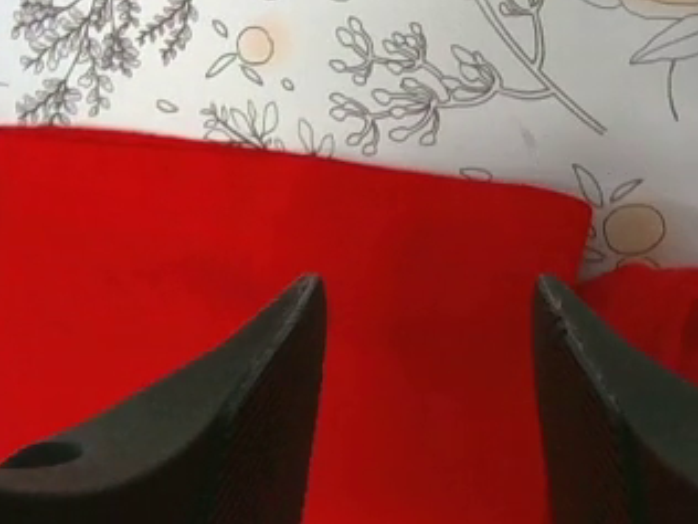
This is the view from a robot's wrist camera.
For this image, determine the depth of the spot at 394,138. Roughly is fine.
roughly 0.19 metres
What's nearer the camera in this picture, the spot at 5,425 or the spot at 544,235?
the spot at 544,235
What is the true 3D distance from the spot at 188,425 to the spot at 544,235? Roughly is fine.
roughly 0.11 metres
